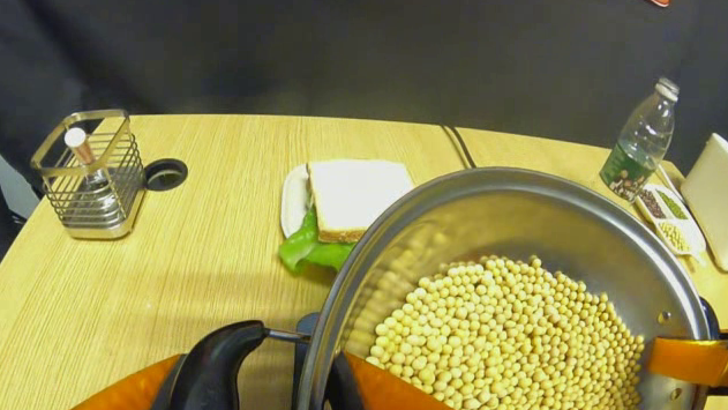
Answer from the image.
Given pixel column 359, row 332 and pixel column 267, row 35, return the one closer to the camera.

pixel column 359, row 332

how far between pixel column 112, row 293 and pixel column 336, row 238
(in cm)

23.9 centimeters

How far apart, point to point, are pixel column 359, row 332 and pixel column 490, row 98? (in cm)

52.7 centimeters

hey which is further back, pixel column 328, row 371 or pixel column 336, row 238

pixel column 336, row 238

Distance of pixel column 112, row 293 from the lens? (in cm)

29.6 centimeters

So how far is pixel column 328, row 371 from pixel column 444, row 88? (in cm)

53.8 centimeters

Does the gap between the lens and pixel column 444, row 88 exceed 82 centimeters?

no

